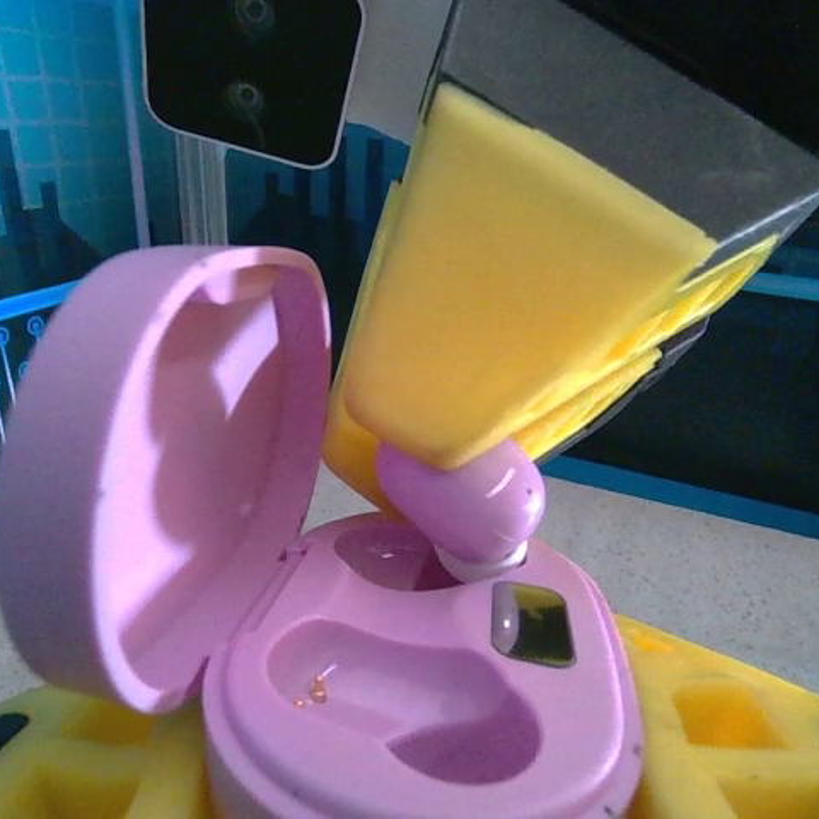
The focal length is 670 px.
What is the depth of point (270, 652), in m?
0.069
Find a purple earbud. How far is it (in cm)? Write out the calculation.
Position in the image: (478, 511)
Edge pixels: (405, 513), (543, 507)
Size in the image = sqrt((543 - 405)**2 + (513 - 507)**2) = 138 px
True size ~ 1.6 cm
Distance = focal length * true size / size in the image = 670 * 1.6 / 138 = 7.8 cm
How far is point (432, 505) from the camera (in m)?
0.075
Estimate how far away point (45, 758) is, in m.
0.063
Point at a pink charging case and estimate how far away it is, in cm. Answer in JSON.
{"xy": [376, 686], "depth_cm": 7.0}
